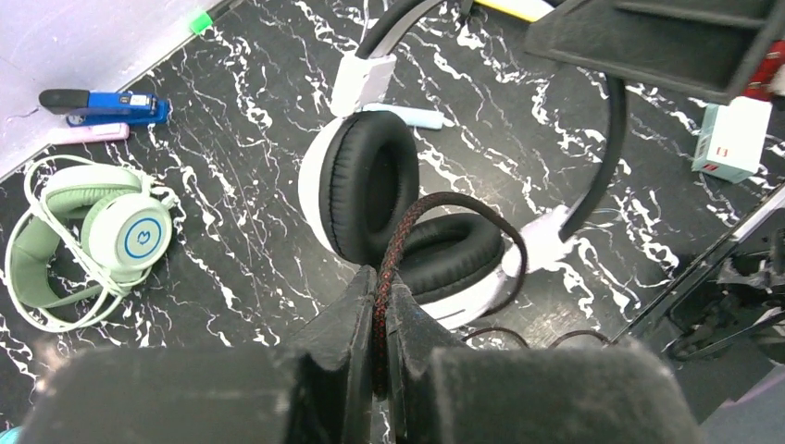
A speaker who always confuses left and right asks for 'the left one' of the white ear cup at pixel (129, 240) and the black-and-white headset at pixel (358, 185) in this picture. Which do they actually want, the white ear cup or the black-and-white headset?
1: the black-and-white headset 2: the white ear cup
1: the black-and-white headset
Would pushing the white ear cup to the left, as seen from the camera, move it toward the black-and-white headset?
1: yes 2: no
2: no
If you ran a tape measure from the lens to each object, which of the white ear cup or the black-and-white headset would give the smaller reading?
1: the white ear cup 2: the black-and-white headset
2: the black-and-white headset
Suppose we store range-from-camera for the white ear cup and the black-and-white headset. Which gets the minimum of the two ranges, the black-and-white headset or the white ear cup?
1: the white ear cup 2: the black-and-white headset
2: the black-and-white headset
